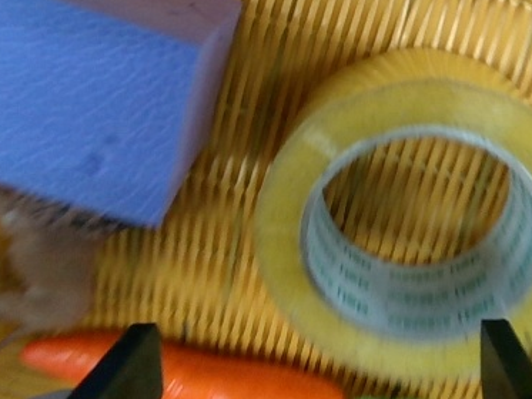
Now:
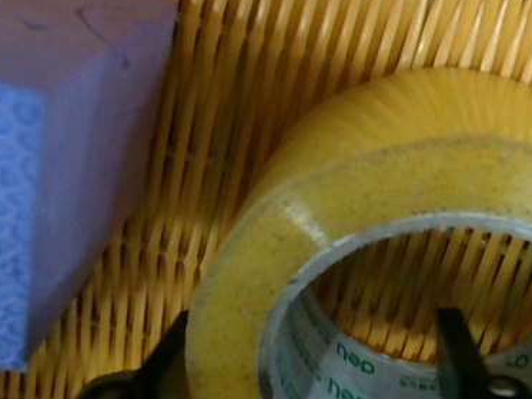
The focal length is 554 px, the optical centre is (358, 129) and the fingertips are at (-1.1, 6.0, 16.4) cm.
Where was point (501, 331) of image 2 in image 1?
[461, 239]
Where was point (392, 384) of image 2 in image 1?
[384, 275]
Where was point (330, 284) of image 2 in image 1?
[340, 201]
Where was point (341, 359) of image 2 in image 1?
[348, 256]
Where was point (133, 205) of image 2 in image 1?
[204, 143]
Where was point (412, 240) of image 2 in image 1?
[399, 168]
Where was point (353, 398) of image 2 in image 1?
[356, 278]
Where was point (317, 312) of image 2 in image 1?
[331, 223]
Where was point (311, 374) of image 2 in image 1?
[328, 258]
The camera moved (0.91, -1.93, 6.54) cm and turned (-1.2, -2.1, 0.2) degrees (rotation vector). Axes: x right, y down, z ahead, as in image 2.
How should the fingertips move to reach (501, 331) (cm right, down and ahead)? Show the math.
In image 1: (461, 239)
Lens distortion: small
With the camera's turn undone = (461, 239) rotated by (1.2, 2.1, -0.2) degrees = (482, 227)
Parallax in y = 227 − 331 = -104 px
Pixels from centre = 227 − 129 = 98 px
Depth = (focal length × move down − pixels from centre × move ahead) / parallax = (554 × (-1.93) − 98 × 6.54) / (-104) = (-1069.22 − 640.92) / (-104) = -1710.14 / (-104) = 16.4 cm
Right of the camera = (x − centre x) × depth / focal length = (501 − 358) × 16.4 / 554 = 4.2 cm
Down from the camera = (y − centre y) × depth / focal length = (331 − 129) × 16.4 / 554 = 6.0 cm
Offset = (right, down, depth) − fingertips = (4.2, 6.0, 16.4) − (-1.1, 6.0, 16.4) = (5.3, 0.0, 0.0) cm
Would closing now pinch that exact spot? no
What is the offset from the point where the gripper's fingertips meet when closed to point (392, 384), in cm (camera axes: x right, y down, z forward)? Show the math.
In image 1: (384, 275)
Lens distortion: small
With the camera's turn undone = (384, 275) rotated by (1.2, 2.1, -0.2) degrees = (405, 263)
Parallax in y = 263 − 384 = -121 px
Pixels from centre = 263 − 129 = 134 px
Depth = (focal length × move down − pixels from centre × move ahead) / parallax = (554 × (-1.93) − 134 × 6.54) / (-121) = (-1069.22 − 876.36) / (-121) = -1945.58 / (-121) = 16.1 cm
Right of the camera = (x − centre x) × depth / focal length = (392 − 358) × 16.1 / 554 = 1.0 cm
Down from the camera = (y − centre y) × depth / focal length = (384 − 129) × 16.1 / 554 = 7.4 cm
Offset = (right, down, depth) − fingertips = (1.0, 7.4, 16.1) − (-1.1, 6.0, 16.4) = (2.1, 1.4, -0.3) cm
Would closing now pinch that exact spot? maybe
